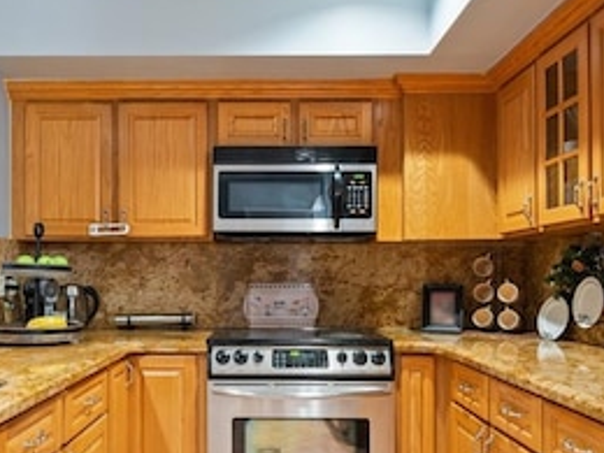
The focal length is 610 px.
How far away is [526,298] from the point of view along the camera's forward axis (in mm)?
3203

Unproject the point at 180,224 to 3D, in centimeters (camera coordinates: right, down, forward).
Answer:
(-58, 0, 283)

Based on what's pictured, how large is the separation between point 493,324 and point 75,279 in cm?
211

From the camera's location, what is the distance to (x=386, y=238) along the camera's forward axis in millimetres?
2946

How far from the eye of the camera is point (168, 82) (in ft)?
9.41

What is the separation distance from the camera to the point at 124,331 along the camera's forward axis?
2.94m

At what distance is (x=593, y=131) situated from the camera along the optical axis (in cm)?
217

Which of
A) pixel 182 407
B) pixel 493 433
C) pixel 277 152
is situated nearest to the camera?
pixel 493 433

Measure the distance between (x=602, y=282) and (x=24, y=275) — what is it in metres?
2.38

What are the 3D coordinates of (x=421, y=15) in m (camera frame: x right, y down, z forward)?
(0.45, -0.82, 2.70)

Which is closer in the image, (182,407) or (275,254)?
(182,407)

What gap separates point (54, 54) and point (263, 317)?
5.05 feet

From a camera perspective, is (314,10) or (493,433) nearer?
(493,433)

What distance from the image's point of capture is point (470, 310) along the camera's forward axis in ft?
10.6

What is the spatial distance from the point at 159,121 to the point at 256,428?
4.83ft

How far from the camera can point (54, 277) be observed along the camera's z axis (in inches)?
106

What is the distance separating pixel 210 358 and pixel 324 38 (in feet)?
4.55

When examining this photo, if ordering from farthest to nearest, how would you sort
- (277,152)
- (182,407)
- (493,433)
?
1. (277,152)
2. (182,407)
3. (493,433)

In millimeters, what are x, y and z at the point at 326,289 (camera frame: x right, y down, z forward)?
(108, 344, 3195)

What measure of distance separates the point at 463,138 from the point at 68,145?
183 centimetres

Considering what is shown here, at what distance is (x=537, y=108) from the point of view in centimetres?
264

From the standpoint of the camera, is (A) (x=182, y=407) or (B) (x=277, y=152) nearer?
(A) (x=182, y=407)

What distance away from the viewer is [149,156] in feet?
9.34
